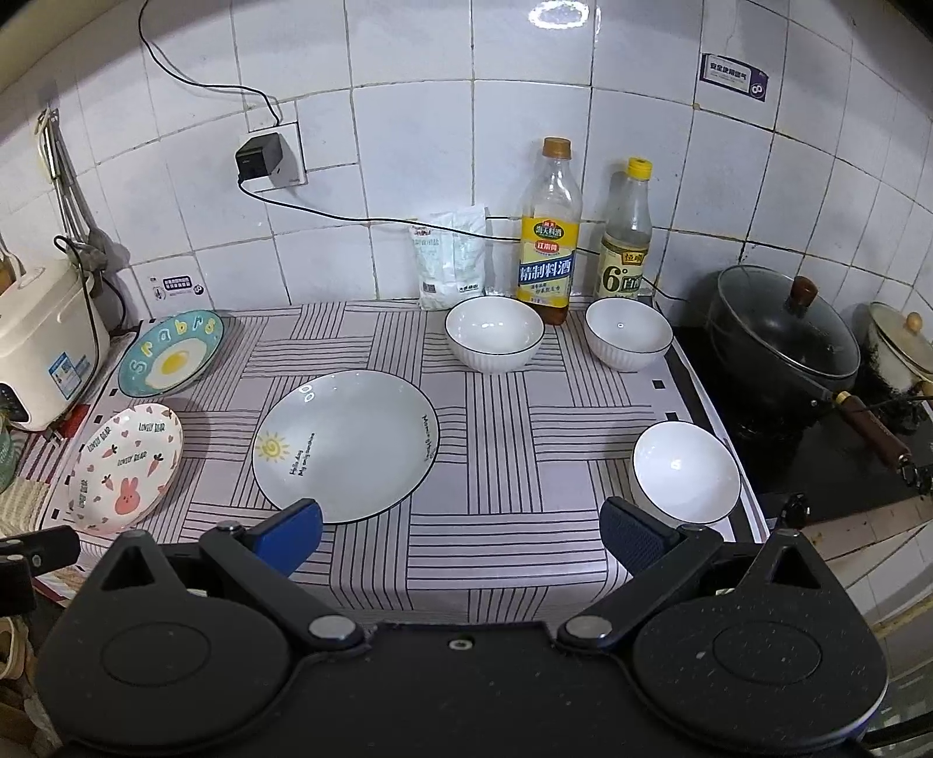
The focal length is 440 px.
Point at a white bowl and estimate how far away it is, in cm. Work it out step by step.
Location: (494, 335)
Edges: (446, 334), (543, 334)
Apparent size = 543 − 446 = 97 px
Real size ≈ 11.6 cm
Distance from the camera = focal length × real size / apparent size = 440 × 11.6 / 97 = 52.6 cm
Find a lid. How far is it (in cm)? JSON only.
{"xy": [802, 327], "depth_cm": 51.8}
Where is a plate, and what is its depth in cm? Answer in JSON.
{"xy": [351, 441], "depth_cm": 46.1}
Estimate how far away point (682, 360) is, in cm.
55.8
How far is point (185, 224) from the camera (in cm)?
53.6
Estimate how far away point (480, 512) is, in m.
0.41
